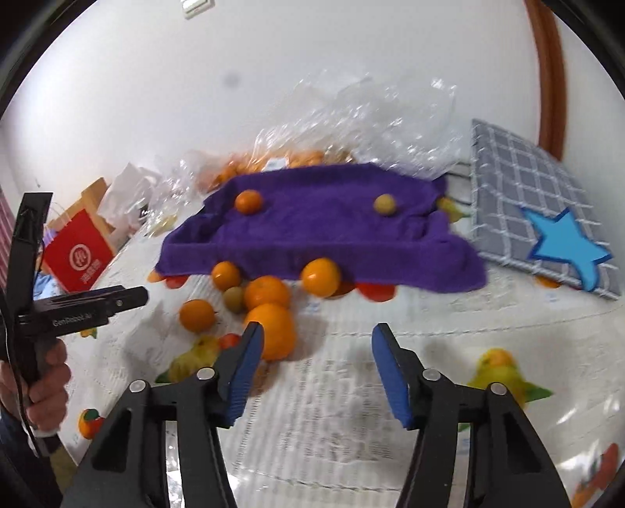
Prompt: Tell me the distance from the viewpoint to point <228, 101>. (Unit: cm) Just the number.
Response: 46.0

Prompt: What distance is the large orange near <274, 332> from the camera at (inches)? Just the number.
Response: 6.3

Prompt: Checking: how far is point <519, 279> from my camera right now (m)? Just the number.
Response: 0.181

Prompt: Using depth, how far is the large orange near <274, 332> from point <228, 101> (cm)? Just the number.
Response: 57.3

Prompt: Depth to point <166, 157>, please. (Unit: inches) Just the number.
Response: 23.2

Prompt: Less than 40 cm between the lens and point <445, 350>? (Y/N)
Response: Y

